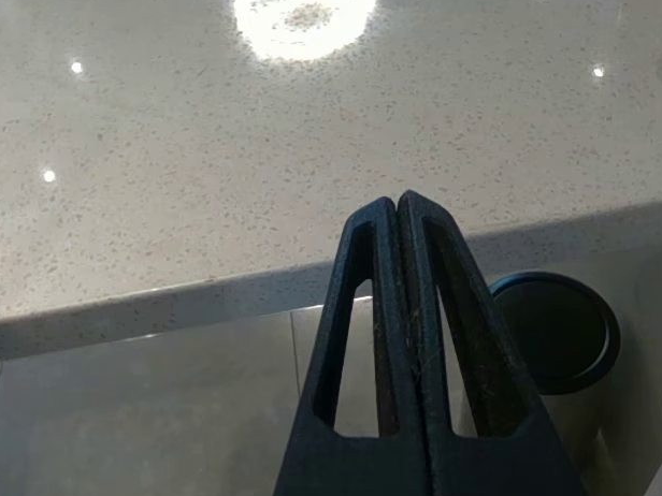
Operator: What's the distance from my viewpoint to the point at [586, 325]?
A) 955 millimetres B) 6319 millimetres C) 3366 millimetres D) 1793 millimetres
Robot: A)
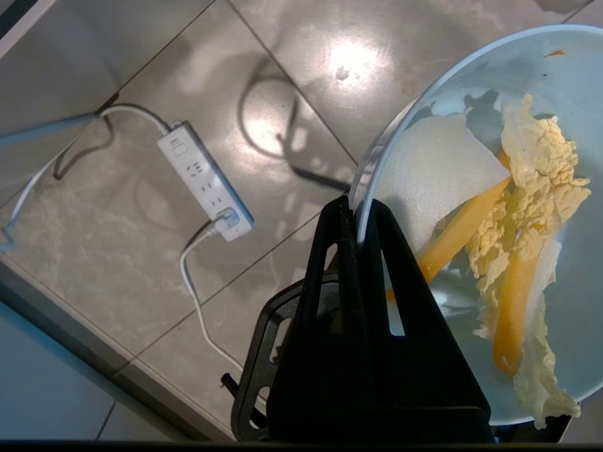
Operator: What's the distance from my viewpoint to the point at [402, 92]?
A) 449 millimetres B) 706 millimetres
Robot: B)
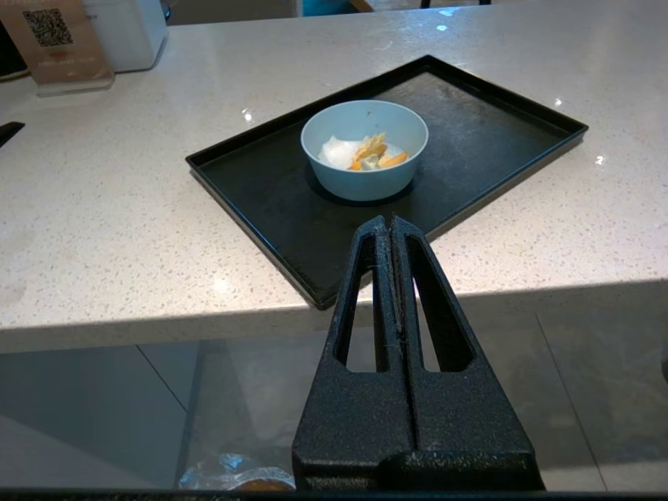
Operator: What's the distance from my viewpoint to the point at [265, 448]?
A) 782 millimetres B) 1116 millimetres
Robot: B)
